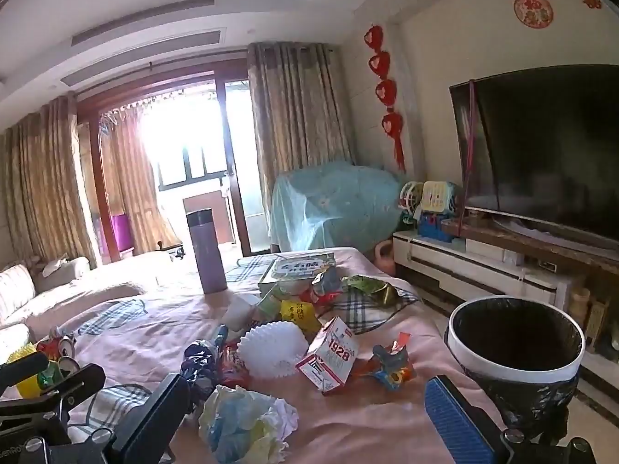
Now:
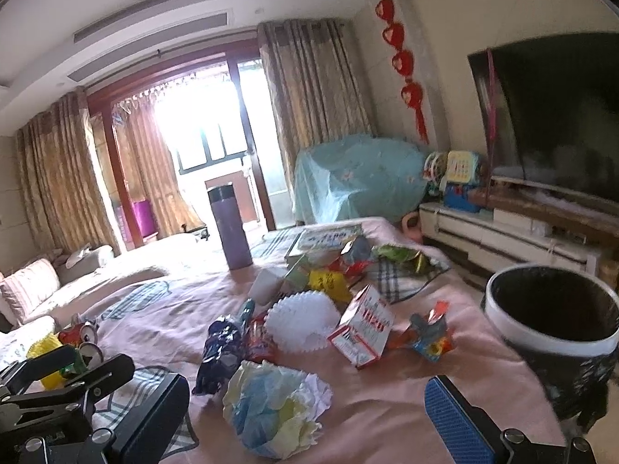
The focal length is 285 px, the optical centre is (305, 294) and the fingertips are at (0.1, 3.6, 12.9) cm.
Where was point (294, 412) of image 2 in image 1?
[264, 432]
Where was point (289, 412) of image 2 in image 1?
[259, 432]
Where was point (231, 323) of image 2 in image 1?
[205, 348]
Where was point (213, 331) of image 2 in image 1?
[189, 355]
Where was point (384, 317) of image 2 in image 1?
[349, 346]
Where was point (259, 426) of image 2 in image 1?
[232, 444]
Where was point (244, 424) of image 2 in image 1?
[218, 442]
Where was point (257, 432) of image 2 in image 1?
[229, 449]
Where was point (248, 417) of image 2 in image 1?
[222, 436]
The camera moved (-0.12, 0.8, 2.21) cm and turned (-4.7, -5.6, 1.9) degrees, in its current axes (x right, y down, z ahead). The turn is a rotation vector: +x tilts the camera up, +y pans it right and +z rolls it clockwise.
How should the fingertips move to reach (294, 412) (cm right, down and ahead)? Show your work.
In image 1: (264, 432)
Lens distortion: too large to triangulate
Depth ≈ 18.2 cm
Right of the camera ≈ -0.7 cm
Down from the camera ≈ 8.0 cm
From the fingertips = (right, down, depth) − fingertips = (-0.7, 8.0, 18.2) − (0.1, 3.6, 12.9) = (-0.8, 4.4, 5.3) cm
Between the fingers? no
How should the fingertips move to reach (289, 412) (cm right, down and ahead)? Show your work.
In image 1: (259, 432)
Lens distortion: too large to triangulate
Depth ≈ 18.4 cm
Right of the camera ≈ -1.1 cm
Down from the camera ≈ 8.1 cm
From the fingertips = (right, down, depth) − fingertips = (-1.1, 8.1, 18.4) − (0.1, 3.6, 12.9) = (-1.2, 4.5, 5.5) cm
Between the fingers? no
